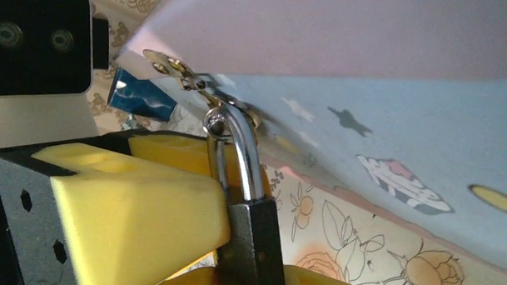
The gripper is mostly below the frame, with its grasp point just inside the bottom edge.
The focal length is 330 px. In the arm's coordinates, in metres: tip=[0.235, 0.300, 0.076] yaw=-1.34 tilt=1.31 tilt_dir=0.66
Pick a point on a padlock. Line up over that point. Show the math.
Padlock: at (251, 275)
Going straight down, the gripper lands at: (247, 280)
Gap right in the picture ≈ 0.017 m
Gap up in the picture ≈ -0.004 m
Picture right, in the arm's axes = (cos(yaw), sin(yaw)) = (cos(-1.34), sin(-1.34)) = (0.229, -0.973)
Picture up, in the arm's axes = (-sin(yaw), cos(yaw)) = (0.973, 0.229)
Move = gap right · picture right + gap up · picture up = 0.017 · (0.229, -0.973) + (-0.004) · (0.973, 0.229) = (0.000, -0.017) m
New position = tip + move = (0.235, 0.300) + (0.000, -0.017) = (0.235, 0.283) m
Length of the move = √(0.000² + (-0.017)²) = 0.017 m
Lined up already (within 0.02 m)? 0.017 < 0.02, so yes
